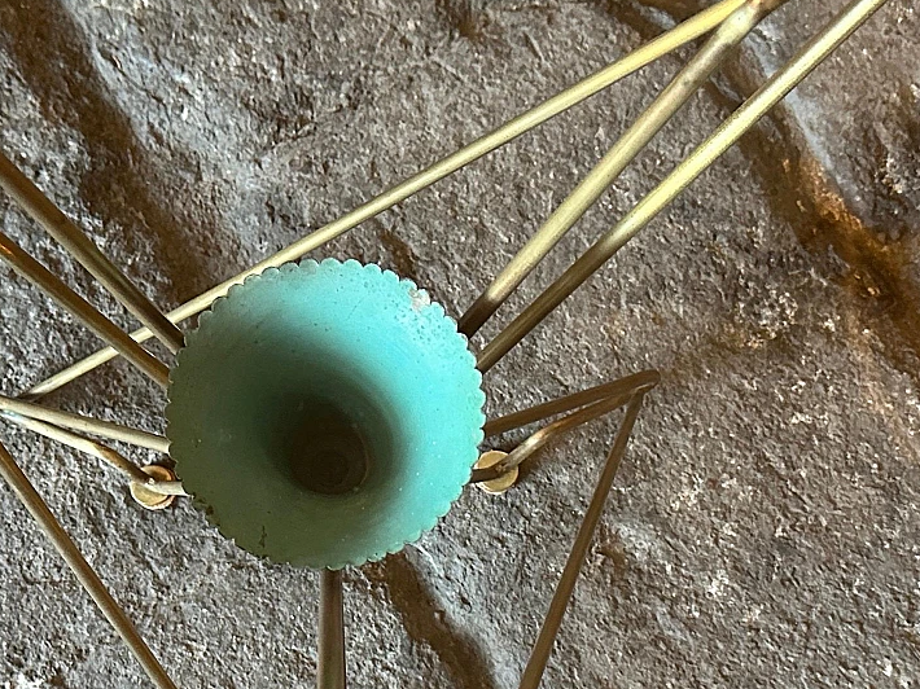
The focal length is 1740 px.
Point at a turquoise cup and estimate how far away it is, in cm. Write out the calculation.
Position in the image: (325, 413)
Edge pixels: (172, 450), (478, 377)
Size in the image = √((478 - 172)² + (450 - 377)²) = 315 px
Real size ≈ 10.4 cm
Depth = focal length · real size / size in the image = 1740 · 10.4 / 315 = 57.4 cm
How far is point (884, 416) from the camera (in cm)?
66.2
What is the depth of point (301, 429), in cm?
59.5
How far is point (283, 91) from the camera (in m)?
0.71
